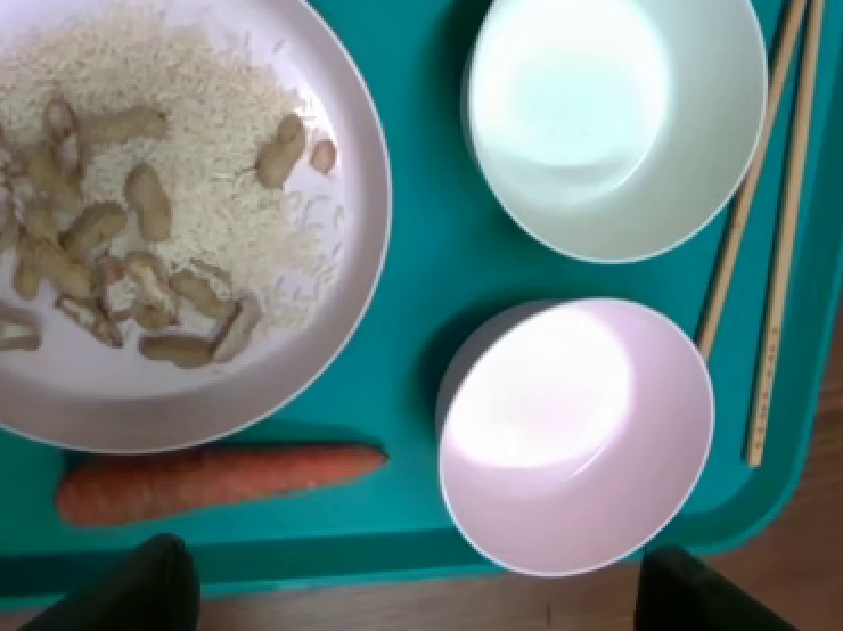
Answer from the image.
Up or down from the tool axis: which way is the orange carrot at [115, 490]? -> down
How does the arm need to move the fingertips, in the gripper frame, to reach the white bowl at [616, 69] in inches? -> right: 3.2, up: 1.1, forward: 9.8
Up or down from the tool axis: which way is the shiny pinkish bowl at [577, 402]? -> down
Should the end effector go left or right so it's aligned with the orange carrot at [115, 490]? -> left
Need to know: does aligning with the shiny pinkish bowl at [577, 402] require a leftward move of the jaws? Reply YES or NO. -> NO
